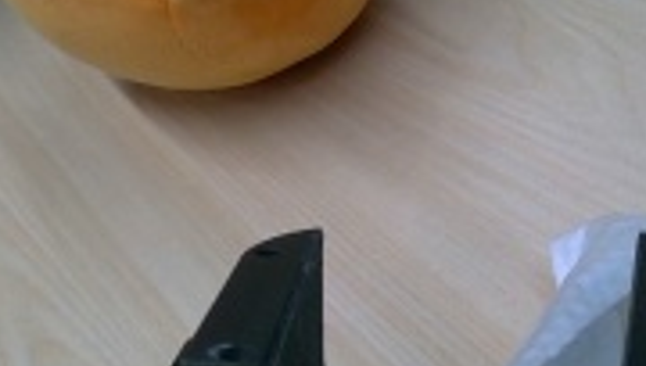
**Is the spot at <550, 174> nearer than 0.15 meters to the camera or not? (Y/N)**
N

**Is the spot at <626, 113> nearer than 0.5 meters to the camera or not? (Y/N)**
Y

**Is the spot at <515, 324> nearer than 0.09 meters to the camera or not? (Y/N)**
N

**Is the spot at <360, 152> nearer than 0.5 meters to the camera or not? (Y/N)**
Y

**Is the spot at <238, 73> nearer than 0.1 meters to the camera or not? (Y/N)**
N

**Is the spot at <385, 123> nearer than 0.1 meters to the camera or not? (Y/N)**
N

